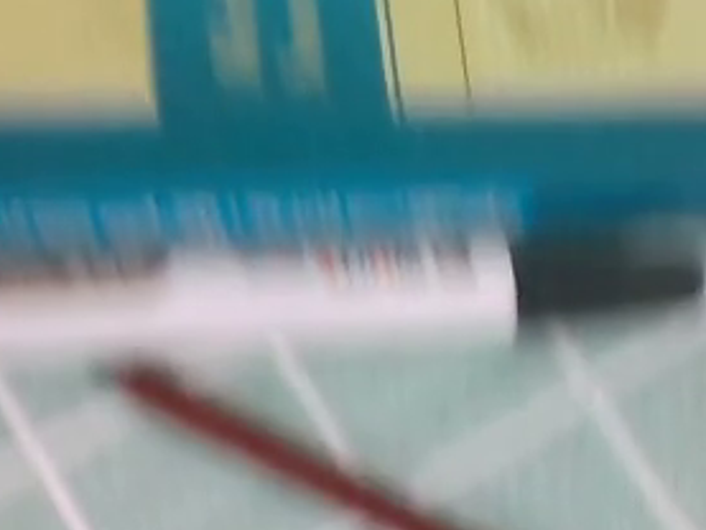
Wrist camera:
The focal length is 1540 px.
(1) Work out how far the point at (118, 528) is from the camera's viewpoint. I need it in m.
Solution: 0.28
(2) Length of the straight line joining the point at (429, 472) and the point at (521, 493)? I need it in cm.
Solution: 2
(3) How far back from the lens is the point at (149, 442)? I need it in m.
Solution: 0.29
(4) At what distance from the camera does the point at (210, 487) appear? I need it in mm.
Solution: 286
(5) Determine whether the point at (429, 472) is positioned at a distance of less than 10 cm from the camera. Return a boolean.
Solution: false
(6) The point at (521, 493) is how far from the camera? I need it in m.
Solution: 0.29
